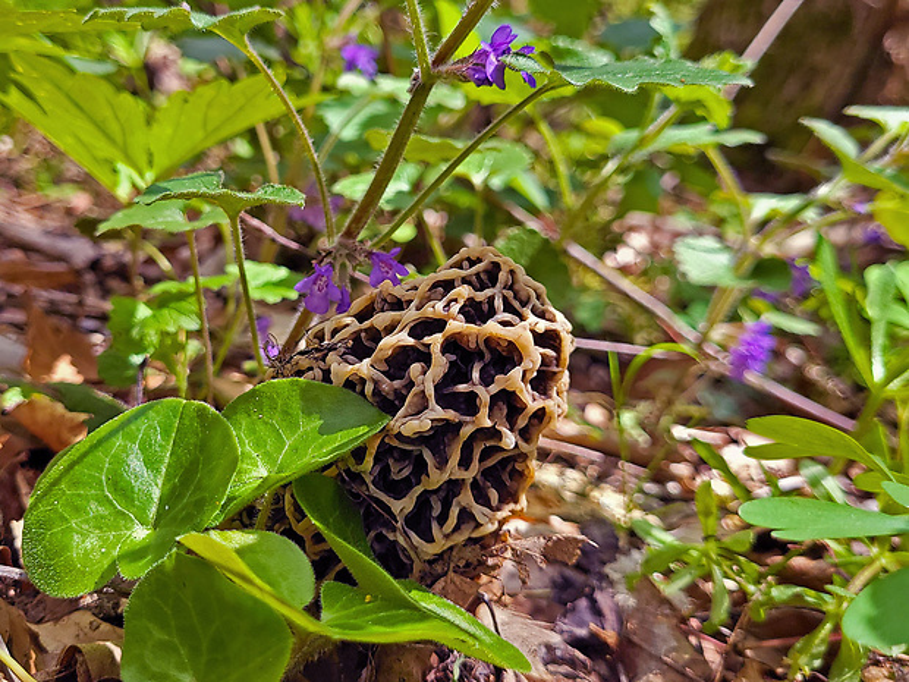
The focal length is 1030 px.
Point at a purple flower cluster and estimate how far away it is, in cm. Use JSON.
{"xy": [340, 295], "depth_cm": 21.9}
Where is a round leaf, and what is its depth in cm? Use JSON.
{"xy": [126, 495], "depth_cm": 18.3}
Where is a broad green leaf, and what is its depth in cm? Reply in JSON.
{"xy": [635, 72], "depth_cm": 18.7}
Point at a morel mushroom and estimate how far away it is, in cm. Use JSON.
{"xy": [446, 398], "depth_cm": 20.0}
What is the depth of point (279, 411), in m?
0.193
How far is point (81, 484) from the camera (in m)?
0.181
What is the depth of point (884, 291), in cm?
23.8
